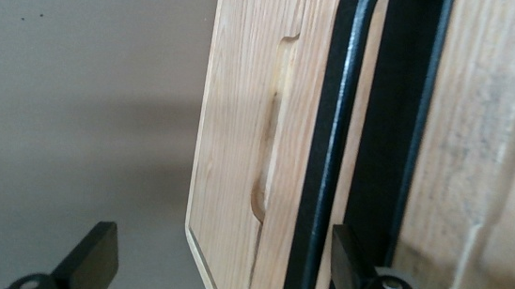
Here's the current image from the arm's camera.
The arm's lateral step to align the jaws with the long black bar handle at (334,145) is 4.1 cm right.
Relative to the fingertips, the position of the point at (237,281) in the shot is lower.
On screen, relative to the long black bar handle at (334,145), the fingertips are lower.
